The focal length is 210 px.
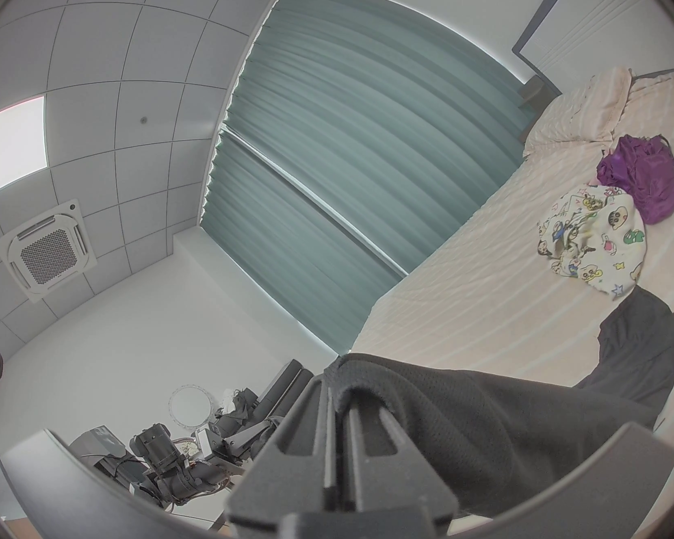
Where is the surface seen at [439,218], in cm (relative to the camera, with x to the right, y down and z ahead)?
(82.0, -40.4, 155.3)

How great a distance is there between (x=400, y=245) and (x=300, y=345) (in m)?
1.79

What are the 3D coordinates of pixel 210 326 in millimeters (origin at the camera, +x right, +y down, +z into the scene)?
(-1651, 754, 2437)

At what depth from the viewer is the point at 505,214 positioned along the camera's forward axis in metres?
0.77

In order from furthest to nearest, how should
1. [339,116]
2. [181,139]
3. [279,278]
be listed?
[279,278]
[181,139]
[339,116]

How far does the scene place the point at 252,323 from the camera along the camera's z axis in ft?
8.33

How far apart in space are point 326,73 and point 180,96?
1.37 meters

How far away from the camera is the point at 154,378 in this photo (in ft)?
5.71

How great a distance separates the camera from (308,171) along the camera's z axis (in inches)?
71.57

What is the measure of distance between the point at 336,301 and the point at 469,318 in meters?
1.88

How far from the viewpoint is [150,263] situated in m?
2.44

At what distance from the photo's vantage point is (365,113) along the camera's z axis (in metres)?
1.40

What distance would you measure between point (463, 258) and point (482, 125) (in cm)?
107.3

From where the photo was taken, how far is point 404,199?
1.60 m

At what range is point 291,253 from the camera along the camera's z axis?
2.35 meters

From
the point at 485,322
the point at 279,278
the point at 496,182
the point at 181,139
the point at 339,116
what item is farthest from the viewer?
the point at 279,278

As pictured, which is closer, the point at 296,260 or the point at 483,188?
the point at 483,188

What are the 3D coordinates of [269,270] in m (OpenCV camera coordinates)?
(-0.871, 0.012, 2.626)

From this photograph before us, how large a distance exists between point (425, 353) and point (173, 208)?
10.143 feet

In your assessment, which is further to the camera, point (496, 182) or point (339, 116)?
point (339, 116)

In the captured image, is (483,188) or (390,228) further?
(390,228)

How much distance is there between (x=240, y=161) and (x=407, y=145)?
1777 mm

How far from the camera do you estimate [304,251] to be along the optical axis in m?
2.26
